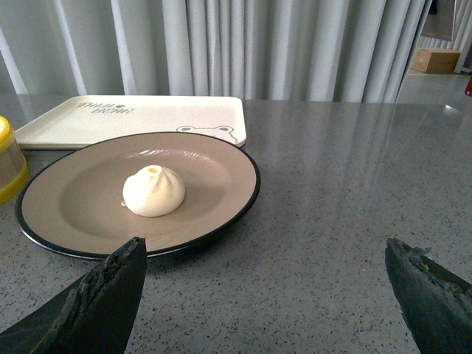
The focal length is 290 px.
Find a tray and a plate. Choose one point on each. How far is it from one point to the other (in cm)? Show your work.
Tray: pixel (133, 119), depth: about 58.5 cm
Plate: pixel (74, 200), depth: about 28.7 cm
Difference across the image: about 14.9 cm
Depth difference = 58.5 - 28.7 = 29.8 cm
Total distance = sqrt(difference across the image^2 + depth difference^2) = sqrt(14.9^2 + 29.8^2) = 33.3 cm
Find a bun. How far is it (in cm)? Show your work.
Location: (153, 190)
Edges: (122, 191), (184, 191)
Apparent size = 184 - 122 = 62 px
Physical size: about 5.8 cm
Distance = focal length * physical size / apparent size = 290 * 5.8 / 62 = 27.1 cm
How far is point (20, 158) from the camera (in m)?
0.370
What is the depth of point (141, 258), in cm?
9.4
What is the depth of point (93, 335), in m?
0.069
